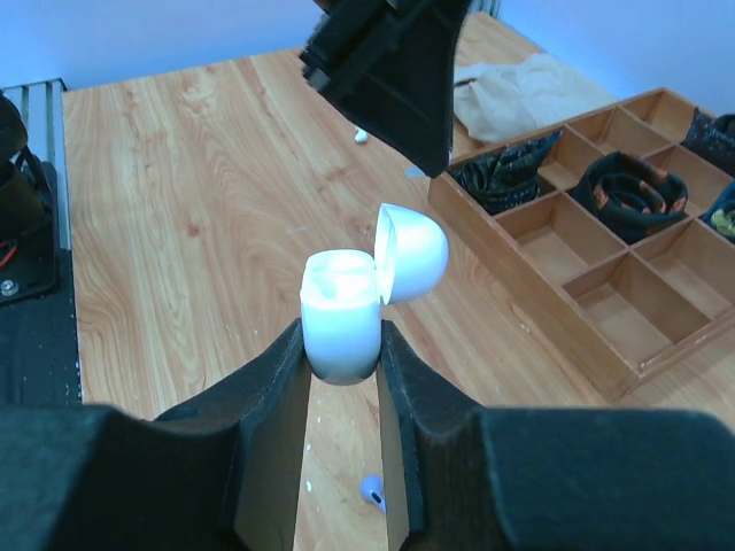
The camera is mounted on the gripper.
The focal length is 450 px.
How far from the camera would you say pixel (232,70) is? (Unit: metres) The camera is 0.662 metres from pixel (232,70).
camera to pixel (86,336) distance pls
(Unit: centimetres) 37.4 centimetres, roughly.
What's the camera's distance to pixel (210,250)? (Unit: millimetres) Around 437 millimetres.
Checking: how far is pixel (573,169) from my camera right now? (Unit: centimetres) Roughly 50.5 centimetres.
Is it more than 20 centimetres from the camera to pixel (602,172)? Yes.
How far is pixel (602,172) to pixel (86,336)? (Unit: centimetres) About 48.1 centimetres, straight-line.
